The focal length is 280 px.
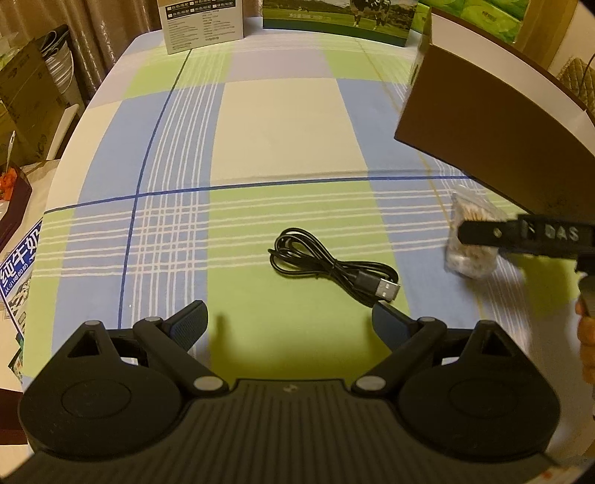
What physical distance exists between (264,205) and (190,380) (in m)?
0.180

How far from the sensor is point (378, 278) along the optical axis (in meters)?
0.176

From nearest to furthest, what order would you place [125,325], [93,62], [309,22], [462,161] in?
1. [125,325]
2. [462,161]
3. [309,22]
4. [93,62]

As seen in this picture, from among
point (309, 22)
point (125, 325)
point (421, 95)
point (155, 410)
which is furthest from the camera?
point (309, 22)

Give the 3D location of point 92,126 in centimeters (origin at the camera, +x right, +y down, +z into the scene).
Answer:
(-25.8, -14.5, 27.3)

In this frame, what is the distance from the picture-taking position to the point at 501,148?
0.687ft

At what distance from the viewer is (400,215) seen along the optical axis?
233 millimetres

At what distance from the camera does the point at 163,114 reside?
28.1 centimetres

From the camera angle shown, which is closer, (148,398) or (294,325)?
(148,398)

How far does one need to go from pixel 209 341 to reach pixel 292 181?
14.9cm

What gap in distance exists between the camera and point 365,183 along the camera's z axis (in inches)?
9.67

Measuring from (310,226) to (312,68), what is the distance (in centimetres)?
25.2

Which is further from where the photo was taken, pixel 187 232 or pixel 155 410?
pixel 187 232

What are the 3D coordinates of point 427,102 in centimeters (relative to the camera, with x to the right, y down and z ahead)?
(13.0, -12.8, 21.8)

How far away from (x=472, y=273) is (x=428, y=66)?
0.181 metres

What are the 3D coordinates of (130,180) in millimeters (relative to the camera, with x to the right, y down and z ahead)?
(-157, -57, 236)

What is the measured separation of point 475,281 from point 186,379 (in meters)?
0.238

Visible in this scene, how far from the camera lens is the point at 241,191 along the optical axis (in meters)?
0.235

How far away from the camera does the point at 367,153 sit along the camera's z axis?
263 mm

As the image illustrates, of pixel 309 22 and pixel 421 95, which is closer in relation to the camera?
pixel 421 95

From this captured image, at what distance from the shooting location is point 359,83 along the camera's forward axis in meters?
0.324

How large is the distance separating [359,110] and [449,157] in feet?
0.386

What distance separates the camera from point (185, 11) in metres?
0.295
